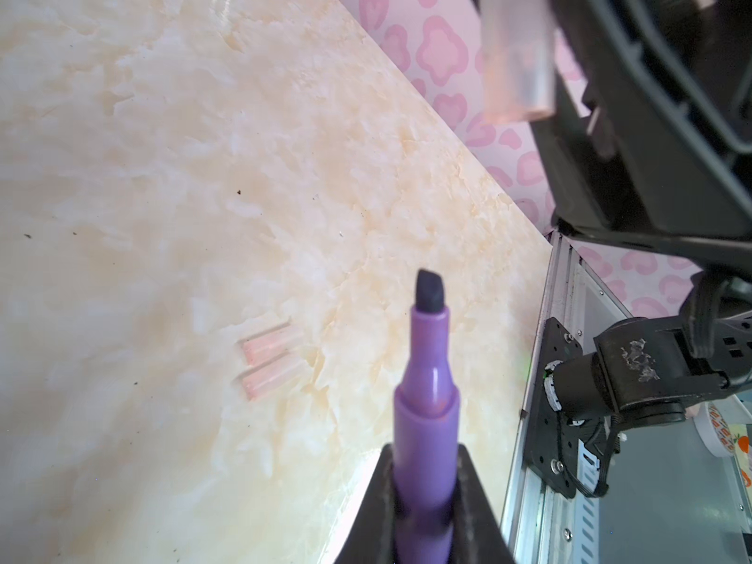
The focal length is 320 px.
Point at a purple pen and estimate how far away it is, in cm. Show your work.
Pixel: (426, 398)
Edge pixels: (394, 416), (458, 418)
Size in pixels = √((458 - 394)² + (418 - 416)²) = 64 px
True size ≈ 1.3 cm
Distance = focal length × true size / size in pixels = 320 × 1.3 / 64 = 6.5 cm
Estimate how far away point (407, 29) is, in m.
0.52
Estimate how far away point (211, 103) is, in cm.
27.5
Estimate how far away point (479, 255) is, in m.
0.42
